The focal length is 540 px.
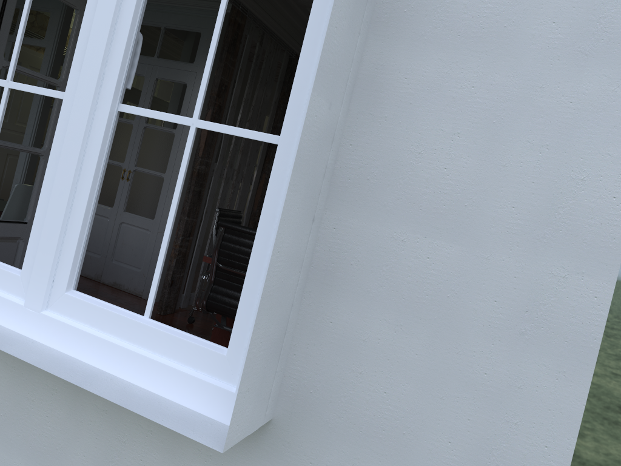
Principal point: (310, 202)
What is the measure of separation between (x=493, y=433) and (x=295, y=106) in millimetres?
907

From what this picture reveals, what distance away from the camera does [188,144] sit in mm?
1481

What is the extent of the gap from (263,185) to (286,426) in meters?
4.50

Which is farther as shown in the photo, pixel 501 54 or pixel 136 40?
pixel 136 40

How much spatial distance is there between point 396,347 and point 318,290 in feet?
0.81

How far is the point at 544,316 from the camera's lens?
1220 mm

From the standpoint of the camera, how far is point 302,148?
3.96 feet

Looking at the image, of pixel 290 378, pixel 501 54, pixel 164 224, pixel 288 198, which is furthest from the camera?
pixel 164 224

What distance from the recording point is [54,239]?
157cm

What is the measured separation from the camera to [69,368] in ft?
4.69

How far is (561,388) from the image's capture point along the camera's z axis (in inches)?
47.1

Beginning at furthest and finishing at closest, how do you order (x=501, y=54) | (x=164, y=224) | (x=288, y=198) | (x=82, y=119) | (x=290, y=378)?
(x=164, y=224) > (x=82, y=119) > (x=290, y=378) > (x=501, y=54) > (x=288, y=198)

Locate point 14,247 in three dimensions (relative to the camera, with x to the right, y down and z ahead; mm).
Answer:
(-1793, 268, 3256)

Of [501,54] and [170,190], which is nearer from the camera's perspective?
[501,54]

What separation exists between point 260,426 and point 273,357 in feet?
0.63

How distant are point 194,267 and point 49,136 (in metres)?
2.07

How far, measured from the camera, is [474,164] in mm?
1301

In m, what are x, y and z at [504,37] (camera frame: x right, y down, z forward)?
(0.47, -0.40, 1.30)

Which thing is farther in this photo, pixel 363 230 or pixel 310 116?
pixel 363 230

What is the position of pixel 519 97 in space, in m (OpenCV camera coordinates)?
(0.50, -0.25, 1.28)

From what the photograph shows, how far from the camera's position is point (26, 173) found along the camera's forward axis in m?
3.22

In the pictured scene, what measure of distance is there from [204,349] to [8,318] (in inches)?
26.5

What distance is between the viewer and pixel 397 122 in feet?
4.52
